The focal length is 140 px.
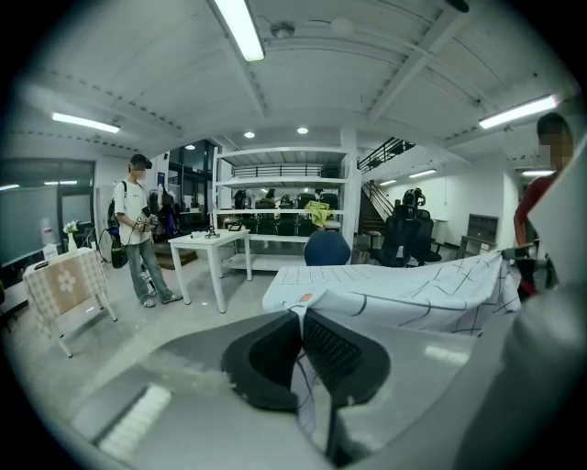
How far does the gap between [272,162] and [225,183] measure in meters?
0.876

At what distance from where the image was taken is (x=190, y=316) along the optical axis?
42.47 inches

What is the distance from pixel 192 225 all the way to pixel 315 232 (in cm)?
541.7

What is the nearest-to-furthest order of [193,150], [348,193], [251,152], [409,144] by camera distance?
1. [251,152]
2. [348,193]
3. [409,144]
4. [193,150]

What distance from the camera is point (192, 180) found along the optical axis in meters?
4.749

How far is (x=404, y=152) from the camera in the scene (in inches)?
122.84

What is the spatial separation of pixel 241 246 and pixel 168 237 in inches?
116.53

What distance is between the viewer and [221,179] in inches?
256.50

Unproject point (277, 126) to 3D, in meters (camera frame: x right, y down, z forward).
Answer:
(-0.337, -1.962, 2.002)

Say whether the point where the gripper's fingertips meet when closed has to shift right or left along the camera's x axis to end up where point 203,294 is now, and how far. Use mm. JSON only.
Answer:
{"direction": "left", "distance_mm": 1169}

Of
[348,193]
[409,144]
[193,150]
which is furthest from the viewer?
[193,150]

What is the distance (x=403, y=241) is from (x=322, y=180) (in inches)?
49.79

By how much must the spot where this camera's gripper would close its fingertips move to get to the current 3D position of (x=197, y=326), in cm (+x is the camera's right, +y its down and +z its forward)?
(-91.5, 74.6, 87.0)

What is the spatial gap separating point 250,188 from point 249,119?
4.237ft

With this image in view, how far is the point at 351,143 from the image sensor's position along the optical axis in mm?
1938

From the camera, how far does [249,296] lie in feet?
5.014

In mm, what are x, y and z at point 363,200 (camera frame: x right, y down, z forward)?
(2928, -1689, 5614)

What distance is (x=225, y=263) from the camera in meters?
2.008

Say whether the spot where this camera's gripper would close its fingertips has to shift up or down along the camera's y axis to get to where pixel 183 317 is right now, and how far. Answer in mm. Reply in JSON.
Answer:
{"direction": "down", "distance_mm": 728}

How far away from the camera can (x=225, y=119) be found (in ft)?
6.300

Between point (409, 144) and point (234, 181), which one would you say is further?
point (409, 144)

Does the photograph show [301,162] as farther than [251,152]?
Yes

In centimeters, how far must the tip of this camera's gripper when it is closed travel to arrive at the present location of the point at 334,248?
113.4

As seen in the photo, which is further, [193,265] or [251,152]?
[193,265]

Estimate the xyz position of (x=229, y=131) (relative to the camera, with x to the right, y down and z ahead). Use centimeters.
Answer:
(-126.1, -202.0, 206.8)

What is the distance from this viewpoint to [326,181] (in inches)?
65.89

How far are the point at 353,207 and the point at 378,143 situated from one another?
5.031 metres
